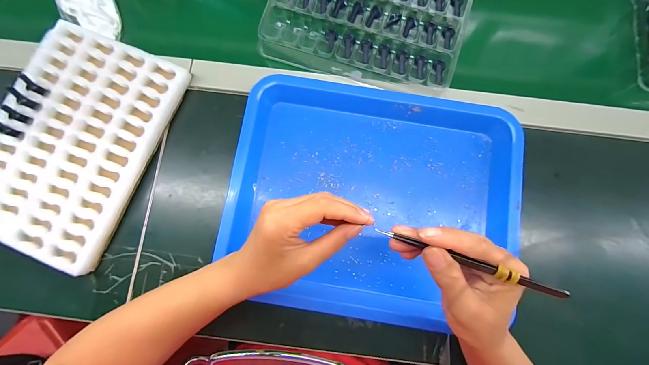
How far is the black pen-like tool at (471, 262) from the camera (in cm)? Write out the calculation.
Opposite edges: (376, 229), (563, 298)
Physical size across the line of sight ≈ 14.7 cm
Apparent size = √((563 - 376)² + (298 - 229)²) = 199 px
Focal length ≈ 290 px
Depth = focal length · physical size / apparent size = 290 · 14.7 / 199 = 21.4 cm
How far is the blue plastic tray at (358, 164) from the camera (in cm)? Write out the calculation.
Opposite edges: (228, 185), (520, 235)
Physical size across the line of sight ≈ 35.3 cm
Apparent size = √((520 - 228)² + (235 - 185)²) = 296 px
Depth = focal length · physical size / apparent size = 290 · 35.3 / 296 = 34.6 cm
